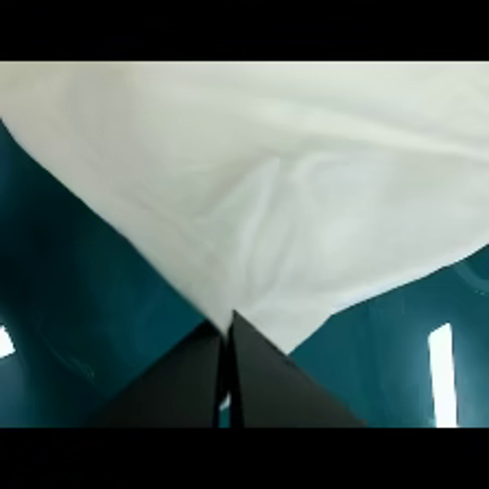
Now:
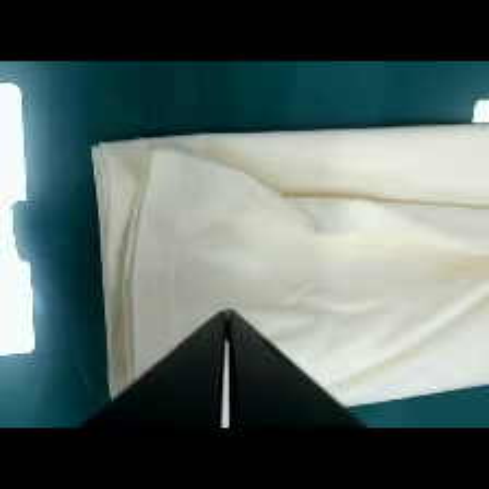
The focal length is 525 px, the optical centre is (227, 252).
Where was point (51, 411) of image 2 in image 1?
out of view
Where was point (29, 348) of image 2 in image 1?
out of view
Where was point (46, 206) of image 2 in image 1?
out of view
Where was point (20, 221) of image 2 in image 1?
out of view
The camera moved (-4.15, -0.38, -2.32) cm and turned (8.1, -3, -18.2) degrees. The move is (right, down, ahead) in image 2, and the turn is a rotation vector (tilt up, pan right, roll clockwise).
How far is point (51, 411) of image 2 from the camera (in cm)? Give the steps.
Same point in image 1: out of view, so can't triangulate
Depth ≈ 29.1 cm
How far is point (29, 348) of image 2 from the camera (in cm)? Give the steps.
Same point in image 1: out of view, so can't triangulate
Depth ≈ 28.1 cm
